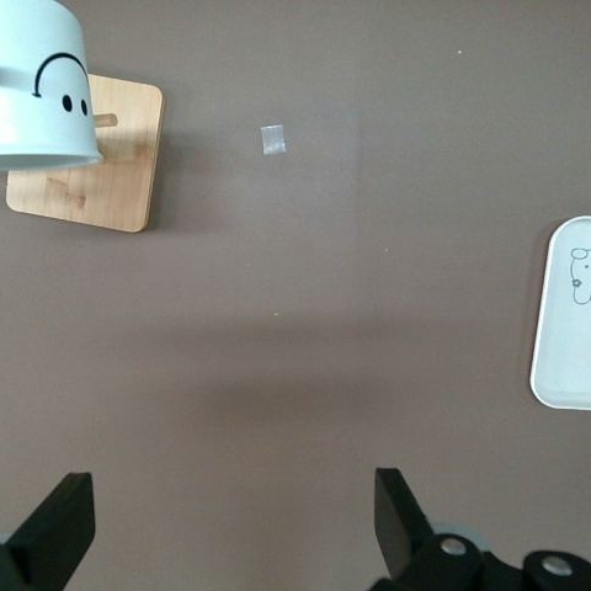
Question: Approach-axis distance from fingertips to the mug seen at 8,92, please. Use mm.
Answer: 100

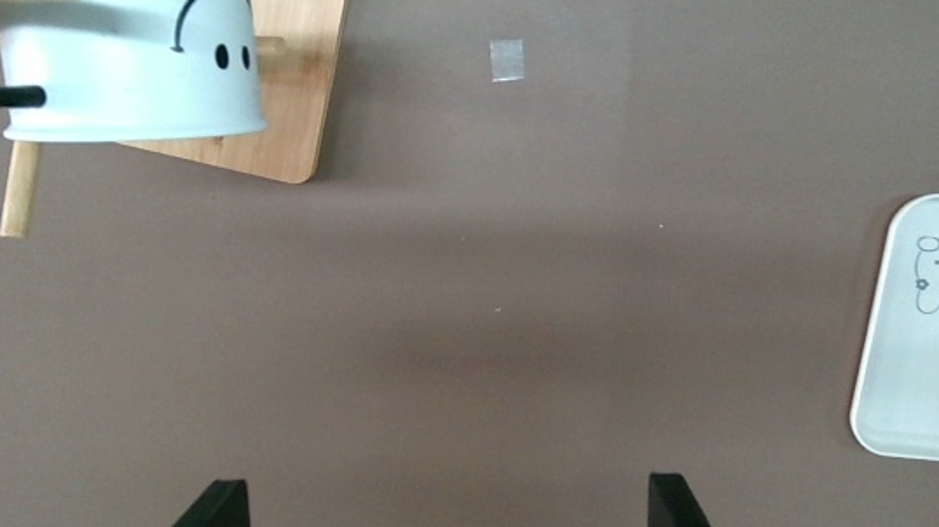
Question: Approach-axis distance from fingertips to the mug seen at 147,58, please. Use mm.
Answer: 79

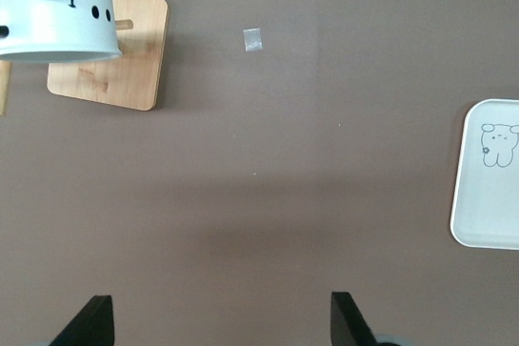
Question: Approach-axis distance from fingertips to the mug seen at 49,3, please. Use mm.
Answer: 102

